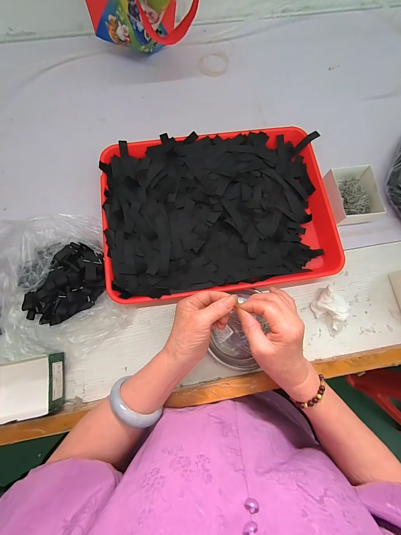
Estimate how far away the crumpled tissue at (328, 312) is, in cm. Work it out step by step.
Edge pixels: (317, 293), (344, 326)
True size ≈ 7.3 cm
Size in pixels = √((344 - 317)² + (326 - 293)²) = 43 px
Focal length ≈ 230 px
Depth = focal length × true size / size in pixels = 230 × 7.3 / 43 = 39.0 cm
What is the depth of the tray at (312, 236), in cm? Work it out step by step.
Edge pixels: (102, 228), (329, 202)
True size ≈ 42.3 cm
Size in pixels = √((329 - 102)² + (228 - 202)²) = 228 px
Depth = focal length × true size / size in pixels = 230 × 42.3 / 228 = 42.7 cm
